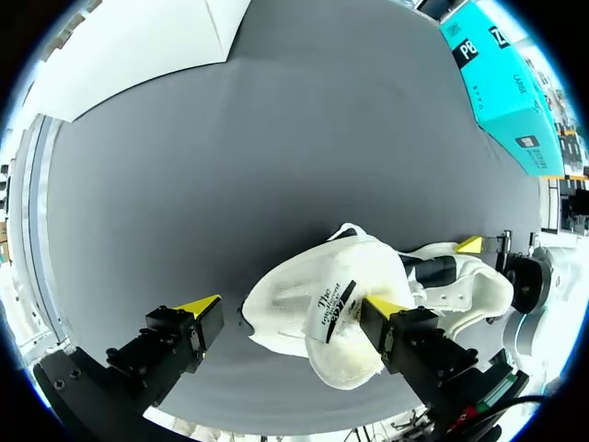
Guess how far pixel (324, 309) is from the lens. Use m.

That's 0.093 meters.

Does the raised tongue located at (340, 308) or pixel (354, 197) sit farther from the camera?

The more distant is pixel (354, 197).

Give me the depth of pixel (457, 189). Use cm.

I'd estimate 19.3 centimeters.

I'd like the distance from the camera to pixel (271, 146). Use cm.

17.6 centimeters from the camera.

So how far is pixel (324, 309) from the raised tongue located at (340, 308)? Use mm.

I get 8 millimeters.

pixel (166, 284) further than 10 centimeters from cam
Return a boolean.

true

